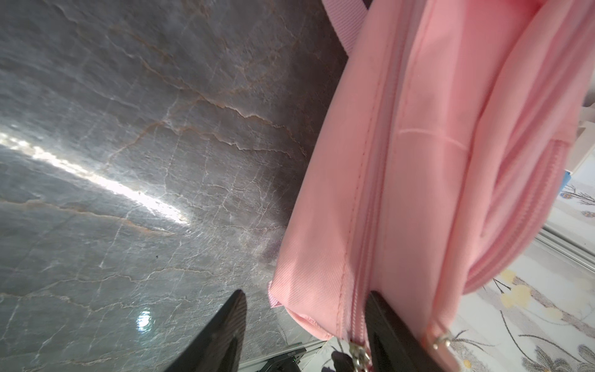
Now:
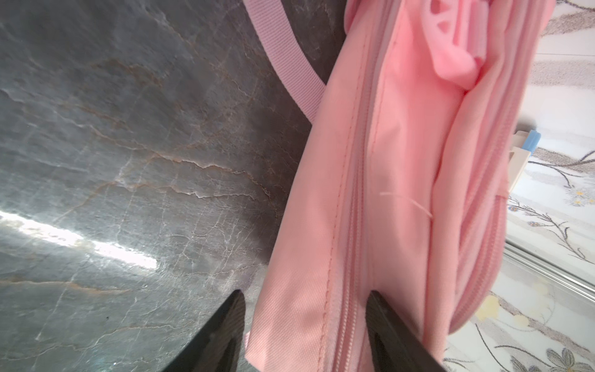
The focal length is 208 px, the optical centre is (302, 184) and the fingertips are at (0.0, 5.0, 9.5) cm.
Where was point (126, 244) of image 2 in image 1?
[173, 188]
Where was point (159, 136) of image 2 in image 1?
[204, 76]
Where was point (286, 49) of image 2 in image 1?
out of view
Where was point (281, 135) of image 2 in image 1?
[323, 88]
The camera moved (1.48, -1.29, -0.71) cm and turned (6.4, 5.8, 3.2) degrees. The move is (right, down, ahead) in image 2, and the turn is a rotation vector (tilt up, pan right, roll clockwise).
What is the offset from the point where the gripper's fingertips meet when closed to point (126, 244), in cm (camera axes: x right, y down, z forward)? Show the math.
In image 1: (173, 188)
Lens distortion: small, but non-square pixels can throw off triangulation
Depth ≈ 12.9 cm
Right of the camera ≈ -10.9 cm
Down from the camera ≈ 3.5 cm
Offset = (right, down, depth) - fingertips = (-10.9, 3.5, 12.9) - (0.0, 5.0, 9.5) = (-10.9, -1.5, 3.4) cm
Would closing now pinch that exact spot? no
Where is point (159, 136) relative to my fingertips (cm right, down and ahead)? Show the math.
In image 1: (204, 76)
Lens distortion: small, but non-square pixels can throw off triangulation
Depth ≈ 11.8 cm
Right of the camera ≈ -8.1 cm
Down from the camera ≈ -2.5 cm
Offset = (right, down, depth) - fingertips = (-8.1, -2.5, 11.8) - (0.0, 5.0, 9.5) = (-8.1, -7.5, 2.3) cm
Would closing now pinch that exact spot? no
